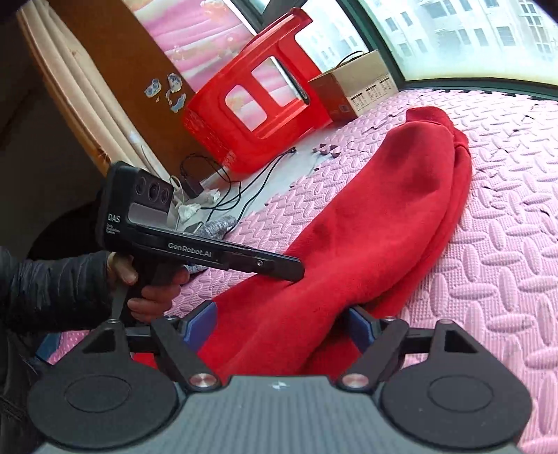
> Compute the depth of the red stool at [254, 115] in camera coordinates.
1006 mm.
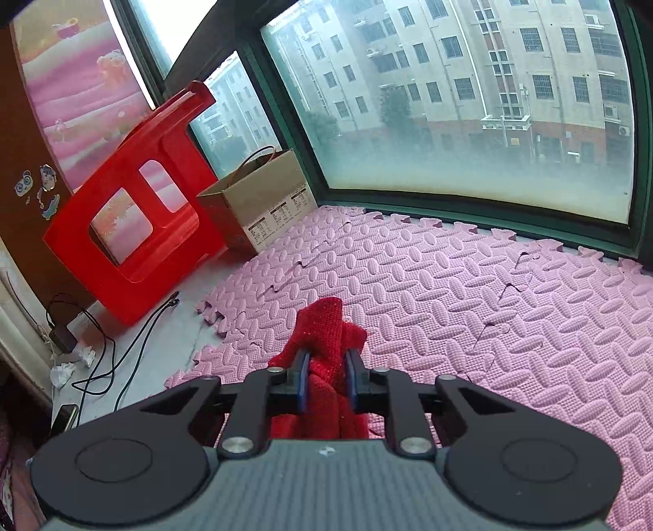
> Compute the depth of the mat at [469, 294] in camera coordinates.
278 mm.
